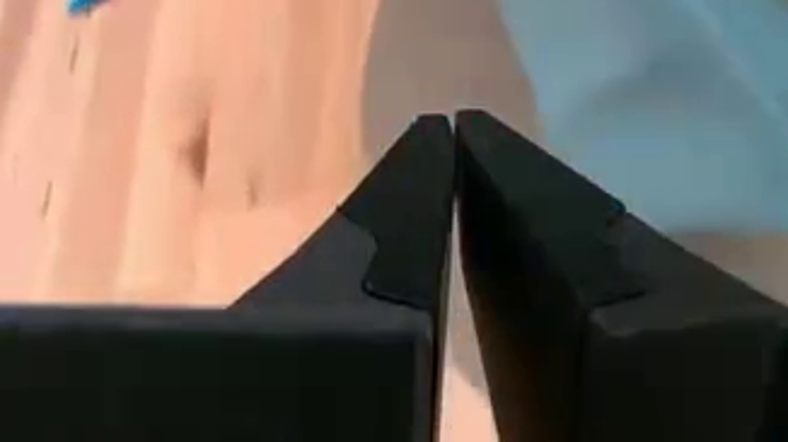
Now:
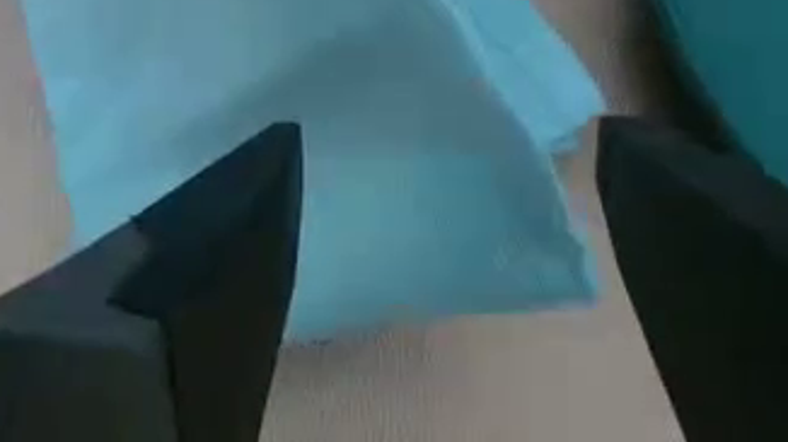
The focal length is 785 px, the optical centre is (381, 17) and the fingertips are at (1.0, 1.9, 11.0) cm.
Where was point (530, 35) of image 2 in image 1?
[764, 18]
